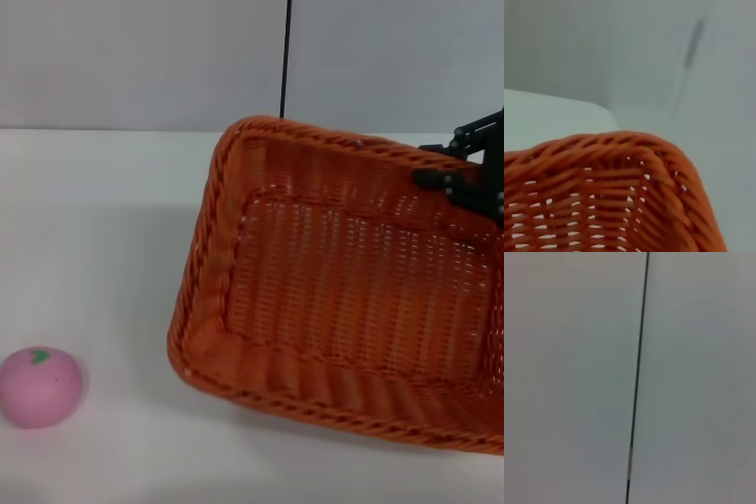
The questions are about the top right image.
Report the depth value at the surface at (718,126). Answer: 0.525 m.
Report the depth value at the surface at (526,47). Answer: 1.035 m.
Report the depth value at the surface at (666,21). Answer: 0.622 m.
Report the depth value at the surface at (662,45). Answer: 0.624 m.
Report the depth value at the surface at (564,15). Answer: 0.890 m.
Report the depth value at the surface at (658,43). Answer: 0.635 m.
